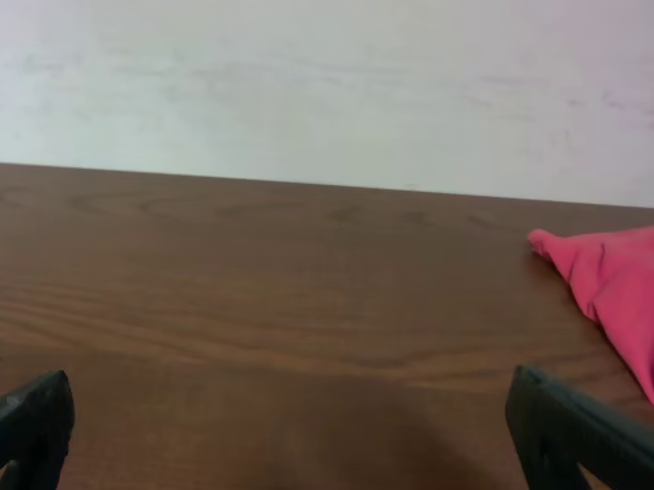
(1) Tell which is farther away: pixel <447, 433> or pixel <255, 328>.
Solution: Pixel <255, 328>
(2) How far into the scene is pixel <623, 372>, counting from the camera?
Solution: ~350 mm
(3) Estimate the distance between the camera and pixel <567, 115>.
Solution: ~550 mm
(4) What's the depth to pixel <138, 282>?
Solution: ~392 mm
(5) How far does the camera sit from pixel <198, 208>?
Solution: ~524 mm
